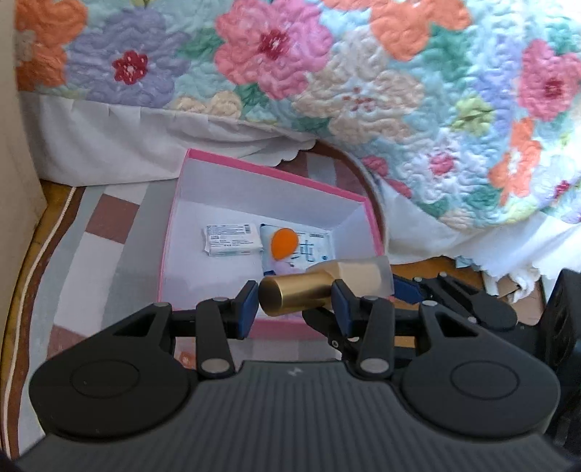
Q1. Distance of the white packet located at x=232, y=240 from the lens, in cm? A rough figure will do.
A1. About 36 centimeters.

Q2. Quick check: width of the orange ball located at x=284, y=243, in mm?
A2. About 39 millimeters.

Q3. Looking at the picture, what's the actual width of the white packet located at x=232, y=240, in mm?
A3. About 43 millimeters.

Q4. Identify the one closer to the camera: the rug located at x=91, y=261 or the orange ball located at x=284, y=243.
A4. The rug.

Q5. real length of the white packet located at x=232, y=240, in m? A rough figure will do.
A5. About 0.08 meters.

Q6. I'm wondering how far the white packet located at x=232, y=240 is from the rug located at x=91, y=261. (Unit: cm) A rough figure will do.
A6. About 20 centimeters.

